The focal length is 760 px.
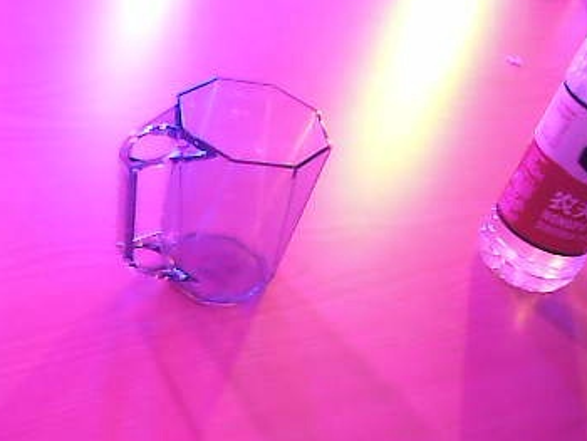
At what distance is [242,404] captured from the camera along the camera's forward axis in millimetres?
371

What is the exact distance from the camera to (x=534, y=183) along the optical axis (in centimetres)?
47.5

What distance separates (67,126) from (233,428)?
0.26m

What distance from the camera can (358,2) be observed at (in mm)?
817

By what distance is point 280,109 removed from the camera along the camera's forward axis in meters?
0.41

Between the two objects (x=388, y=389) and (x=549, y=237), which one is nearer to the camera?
(x=388, y=389)

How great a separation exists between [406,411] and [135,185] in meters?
0.18

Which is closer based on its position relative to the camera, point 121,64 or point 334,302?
point 334,302

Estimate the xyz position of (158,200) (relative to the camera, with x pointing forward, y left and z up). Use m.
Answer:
(0.437, 0.078, 0.012)

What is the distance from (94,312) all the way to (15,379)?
0.189ft

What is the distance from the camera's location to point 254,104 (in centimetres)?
40.9

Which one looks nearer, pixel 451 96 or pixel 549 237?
pixel 549 237

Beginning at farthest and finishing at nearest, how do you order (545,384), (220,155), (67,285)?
(545,384) > (67,285) > (220,155)

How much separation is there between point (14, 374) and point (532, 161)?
1.060 feet

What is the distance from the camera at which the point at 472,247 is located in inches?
20.59

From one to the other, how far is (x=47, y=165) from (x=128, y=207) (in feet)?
0.48

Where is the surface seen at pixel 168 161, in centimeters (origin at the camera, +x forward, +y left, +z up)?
(35.6, 5.9, 2.8)

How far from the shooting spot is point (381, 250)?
496mm

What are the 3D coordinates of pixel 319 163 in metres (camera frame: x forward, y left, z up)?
(0.377, -0.013, 0.028)

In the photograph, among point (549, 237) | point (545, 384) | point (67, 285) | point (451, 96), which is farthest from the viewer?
point (451, 96)

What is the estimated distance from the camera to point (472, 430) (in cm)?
39.7

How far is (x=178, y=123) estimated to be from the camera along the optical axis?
14.13 inches

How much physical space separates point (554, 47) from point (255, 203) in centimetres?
59.2
